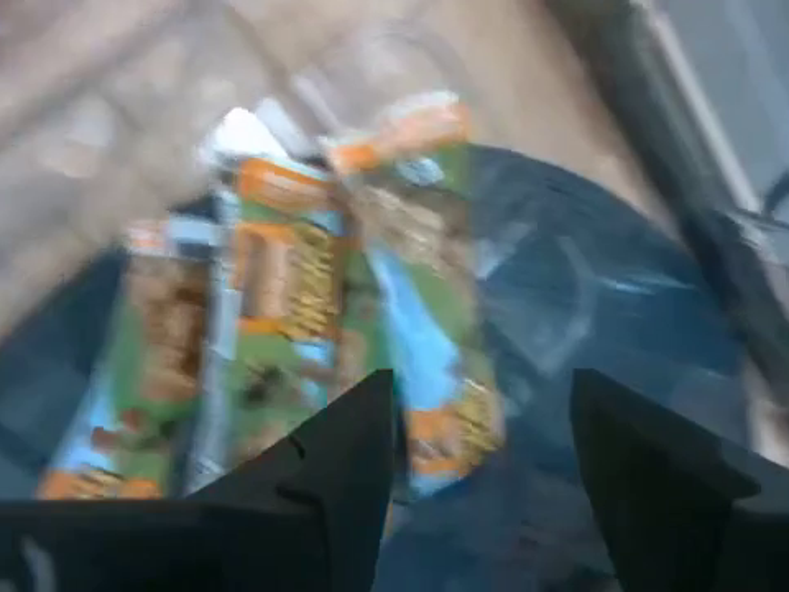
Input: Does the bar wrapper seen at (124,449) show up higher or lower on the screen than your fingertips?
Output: lower
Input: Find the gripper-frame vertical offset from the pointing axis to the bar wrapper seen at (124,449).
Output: down: 3.4 cm
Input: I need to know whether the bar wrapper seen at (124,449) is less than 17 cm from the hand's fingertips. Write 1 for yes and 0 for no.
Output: 1
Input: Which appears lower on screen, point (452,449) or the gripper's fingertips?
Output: point (452,449)
